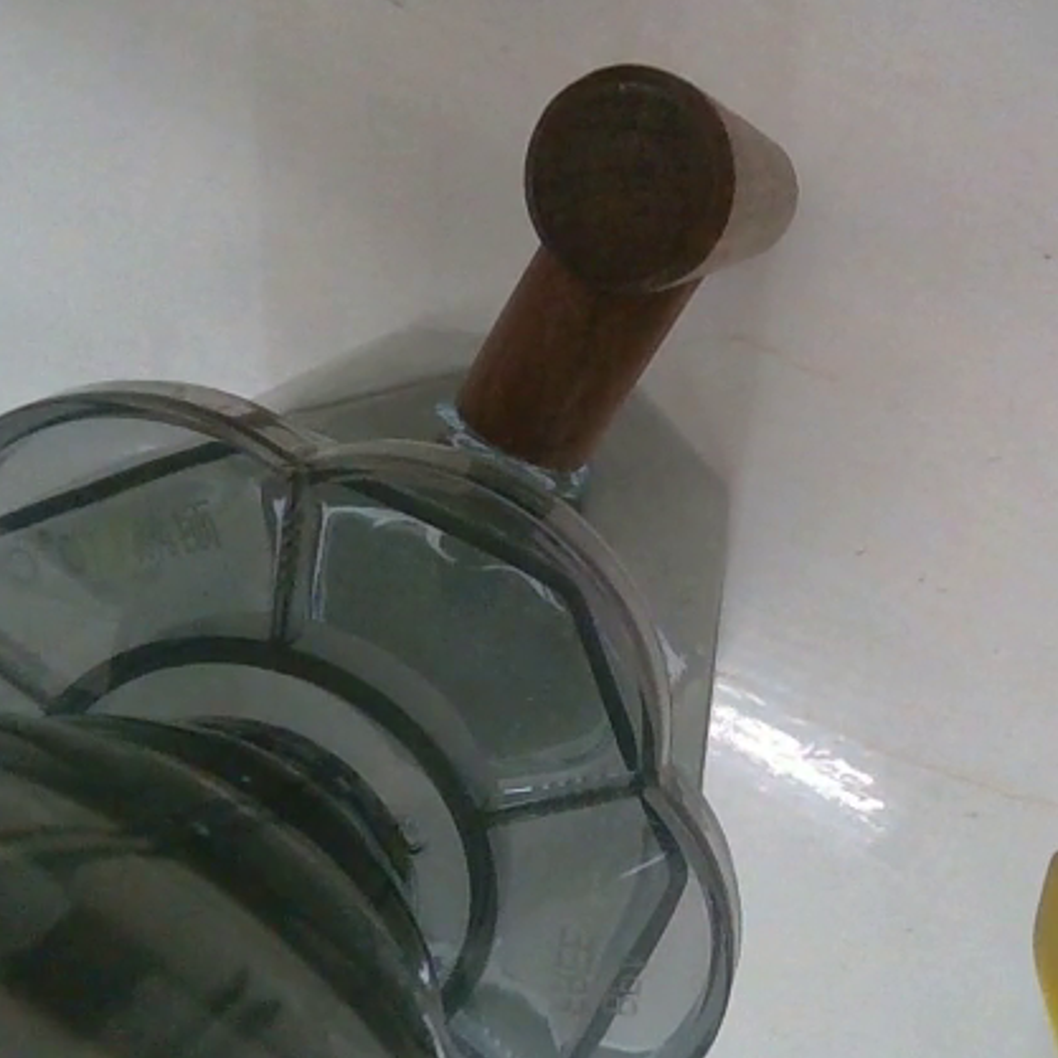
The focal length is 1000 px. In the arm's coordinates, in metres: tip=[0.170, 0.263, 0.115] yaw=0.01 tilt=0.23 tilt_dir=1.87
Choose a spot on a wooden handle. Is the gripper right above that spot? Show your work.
Wooden handle: pixel (653, 189)
Spot straight below the gripper: (670, 857)
Offset right in the picture ≈ -0.002 m
Offset up in the picture ≈ 0.063 m
Picture right, in the arm's axes = (cos(yaw), sin(yaw)) = (cos(0.01), sin(0.01)) = (1.000, 0.010)
Picture up, in the arm's axes = (-sin(yaw), cos(yaw)) = (-0.010, 1.000)
Move = offset right · picture right + offset up · picture up = -0.002 · (1.000, 0.010) + 0.063 · (-0.010, 1.000) = (-0.003, 0.063) m
New position = tip + move = (0.170, 0.263) + (-0.003, 0.063) = (0.167, 0.326) m
Length of the move = √((-0.003)² + 0.063²) = 0.063 m
Lined up (within 0.02 m)? 0.063 ≥ 0.02, so no
